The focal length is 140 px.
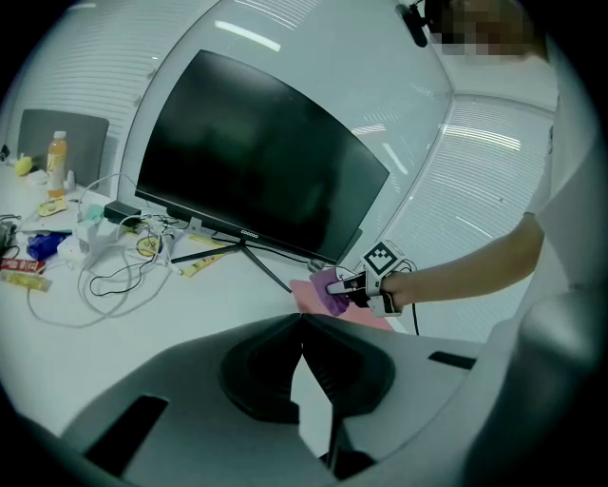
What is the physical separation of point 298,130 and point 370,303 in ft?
1.368

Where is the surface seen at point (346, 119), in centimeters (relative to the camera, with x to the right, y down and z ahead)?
(16.8, -47.9, 44.0)

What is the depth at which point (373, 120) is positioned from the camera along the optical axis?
1.537 ft

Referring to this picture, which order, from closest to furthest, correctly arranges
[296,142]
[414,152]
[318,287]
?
[296,142]
[318,287]
[414,152]

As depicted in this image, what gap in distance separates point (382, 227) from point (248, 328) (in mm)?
940

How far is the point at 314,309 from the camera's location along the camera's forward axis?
0.396 m

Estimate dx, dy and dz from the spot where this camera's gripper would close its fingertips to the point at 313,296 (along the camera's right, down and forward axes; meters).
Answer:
(0.029, 0.121, 0.344)

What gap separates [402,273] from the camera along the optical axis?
0.259 meters

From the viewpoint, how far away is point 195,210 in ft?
0.914

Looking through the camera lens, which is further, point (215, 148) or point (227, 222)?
point (227, 222)

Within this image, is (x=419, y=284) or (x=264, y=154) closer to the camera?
(x=419, y=284)

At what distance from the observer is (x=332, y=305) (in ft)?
1.122

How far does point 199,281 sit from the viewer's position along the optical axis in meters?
0.273

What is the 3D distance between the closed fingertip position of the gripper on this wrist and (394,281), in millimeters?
230

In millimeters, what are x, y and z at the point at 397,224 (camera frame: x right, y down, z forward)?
(601, -122, 810)

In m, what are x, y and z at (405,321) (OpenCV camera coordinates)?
(0.540, 0.416, 0.607)

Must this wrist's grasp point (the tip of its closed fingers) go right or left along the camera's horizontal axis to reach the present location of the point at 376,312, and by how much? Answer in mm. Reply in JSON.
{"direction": "right", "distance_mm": 153}

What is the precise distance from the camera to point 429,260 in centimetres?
60.4

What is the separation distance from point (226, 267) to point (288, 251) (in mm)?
177

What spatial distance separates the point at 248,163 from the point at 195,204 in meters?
0.153

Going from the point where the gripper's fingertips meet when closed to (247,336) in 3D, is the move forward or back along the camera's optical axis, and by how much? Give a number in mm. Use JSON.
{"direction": "back", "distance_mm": 45}

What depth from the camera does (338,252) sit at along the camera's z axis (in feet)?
1.571

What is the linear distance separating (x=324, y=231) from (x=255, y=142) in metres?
0.291

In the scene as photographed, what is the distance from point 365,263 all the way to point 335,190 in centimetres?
20.7

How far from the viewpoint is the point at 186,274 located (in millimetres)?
261

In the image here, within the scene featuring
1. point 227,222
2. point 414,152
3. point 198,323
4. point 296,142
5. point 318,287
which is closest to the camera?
point 198,323

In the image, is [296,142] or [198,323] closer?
[198,323]
